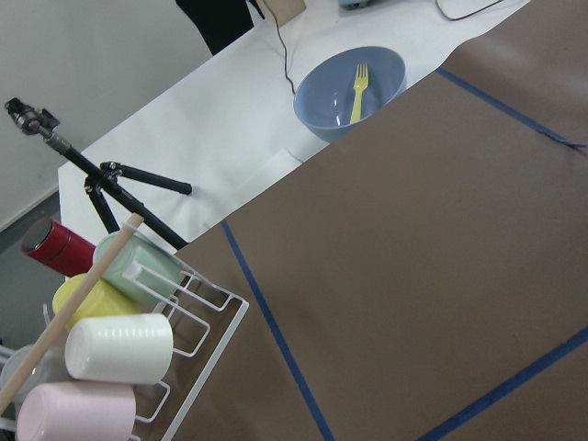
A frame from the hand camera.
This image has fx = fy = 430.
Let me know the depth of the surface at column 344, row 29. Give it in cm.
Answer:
96.3
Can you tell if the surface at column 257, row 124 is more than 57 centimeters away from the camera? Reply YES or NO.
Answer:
YES.
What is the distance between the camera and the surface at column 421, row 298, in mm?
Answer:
454
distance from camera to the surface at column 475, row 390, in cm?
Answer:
38.8
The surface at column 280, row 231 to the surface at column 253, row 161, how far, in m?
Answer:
0.303
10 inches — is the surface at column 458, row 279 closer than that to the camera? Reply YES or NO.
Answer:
NO.
